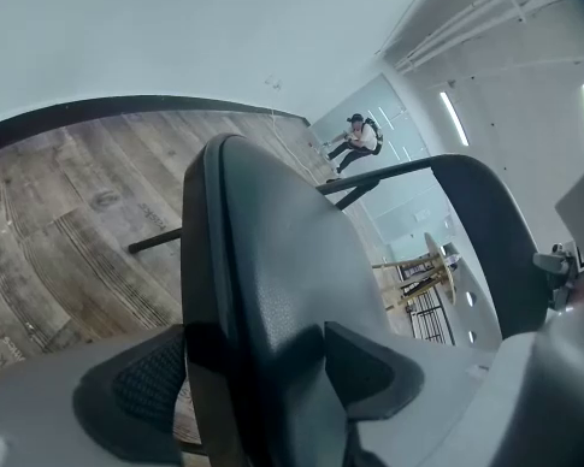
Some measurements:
spatial distance point (x=222, y=108) to point (x=269, y=147) (cm) = 47.6
distance to point (x=304, y=88) minus distance to point (x=269, y=147) (cm) = 52.4
d(point (x=167, y=135), point (x=395, y=99)) (cm) = 500.5
point (x=167, y=135)/point (x=395, y=99) farther from lens = point (x=395, y=99)
